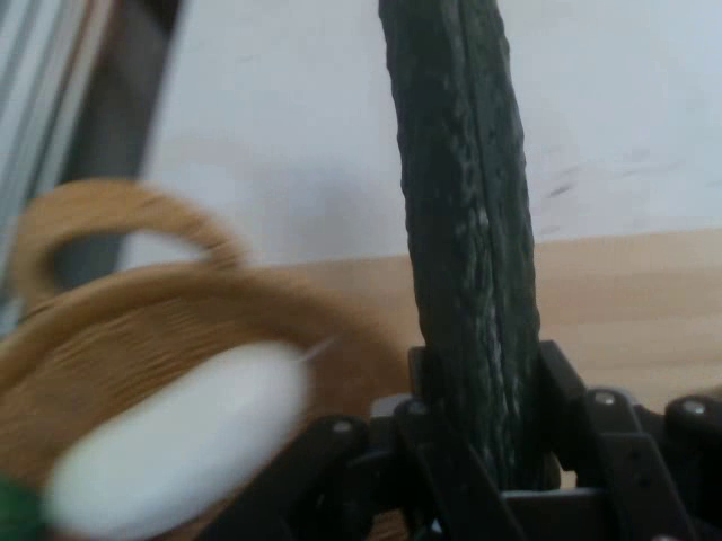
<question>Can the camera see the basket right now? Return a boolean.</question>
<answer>true</answer>
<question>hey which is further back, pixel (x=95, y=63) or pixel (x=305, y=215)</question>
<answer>pixel (x=95, y=63)</answer>
